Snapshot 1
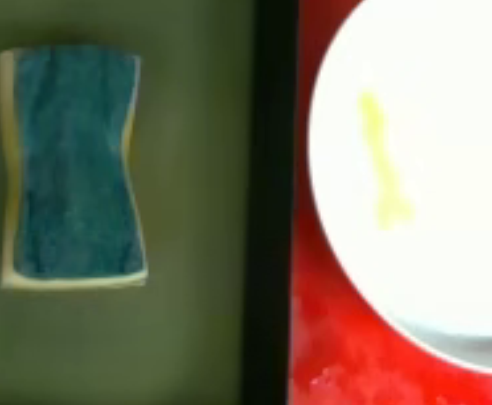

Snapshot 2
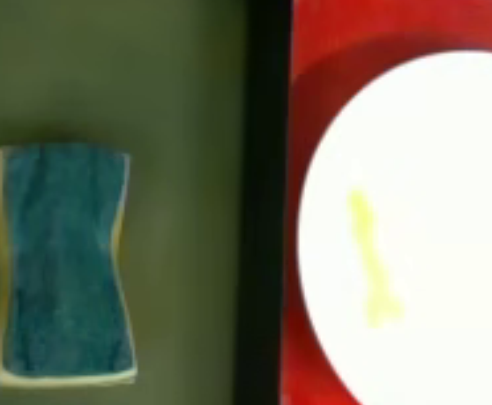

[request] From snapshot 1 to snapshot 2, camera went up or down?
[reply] up
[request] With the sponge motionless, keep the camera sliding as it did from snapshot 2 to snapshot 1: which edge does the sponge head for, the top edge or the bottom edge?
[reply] the top edge
